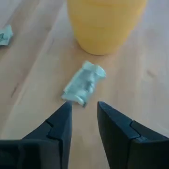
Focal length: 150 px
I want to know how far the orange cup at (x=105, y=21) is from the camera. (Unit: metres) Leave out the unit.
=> 0.15
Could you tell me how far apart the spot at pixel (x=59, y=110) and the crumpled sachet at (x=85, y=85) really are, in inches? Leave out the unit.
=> 3
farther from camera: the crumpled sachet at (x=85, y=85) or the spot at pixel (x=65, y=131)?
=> crumpled sachet at (x=85, y=85)
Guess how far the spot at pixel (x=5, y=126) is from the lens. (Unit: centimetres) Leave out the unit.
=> 15
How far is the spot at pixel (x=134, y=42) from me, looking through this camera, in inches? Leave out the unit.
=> 9
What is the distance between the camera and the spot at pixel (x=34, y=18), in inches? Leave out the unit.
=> 9
